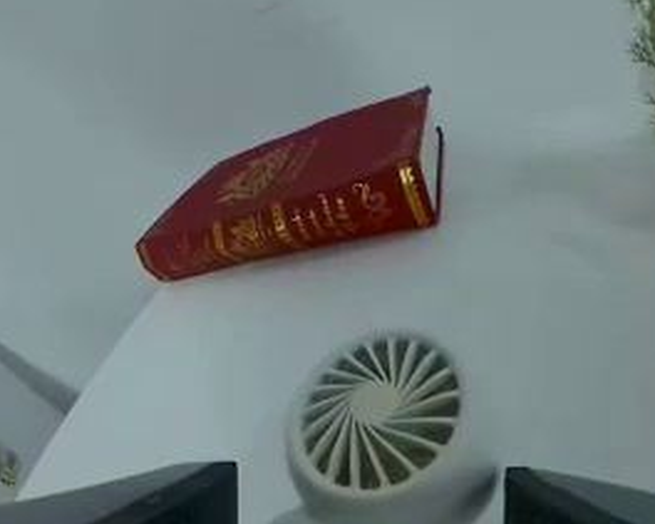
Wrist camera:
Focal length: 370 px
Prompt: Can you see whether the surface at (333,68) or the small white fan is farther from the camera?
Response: surface at (333,68)

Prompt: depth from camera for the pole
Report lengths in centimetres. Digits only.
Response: pole not visible

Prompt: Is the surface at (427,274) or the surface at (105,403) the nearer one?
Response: surface at (427,274)

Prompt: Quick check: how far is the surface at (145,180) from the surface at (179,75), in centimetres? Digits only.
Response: 14

